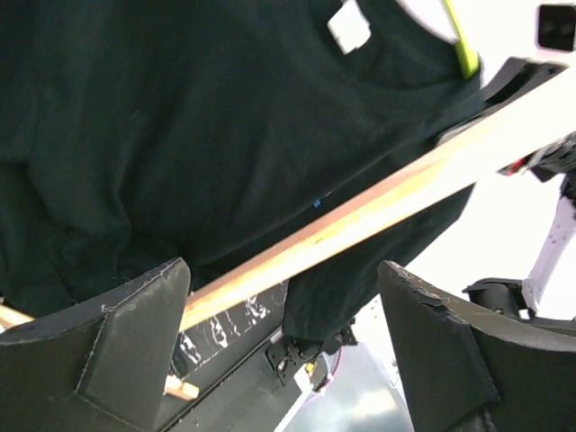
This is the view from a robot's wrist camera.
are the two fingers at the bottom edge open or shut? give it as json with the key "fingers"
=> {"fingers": "open"}
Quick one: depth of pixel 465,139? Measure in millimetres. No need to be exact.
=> 182 mm
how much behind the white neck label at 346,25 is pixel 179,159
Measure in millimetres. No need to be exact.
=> 80 mm
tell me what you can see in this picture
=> a dark piece of clothing with a small white label is draped over a light wooden bar, with two black gripper fingers at the bottom and some equipment on a pale surface behind.
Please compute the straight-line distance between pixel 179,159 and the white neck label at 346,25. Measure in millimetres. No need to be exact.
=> 189 mm
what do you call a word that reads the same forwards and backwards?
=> it's called a palindrome.
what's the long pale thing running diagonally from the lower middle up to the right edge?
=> it's a wooden bar.
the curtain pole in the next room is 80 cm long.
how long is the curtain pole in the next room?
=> the curtain pole is 80 cm long.
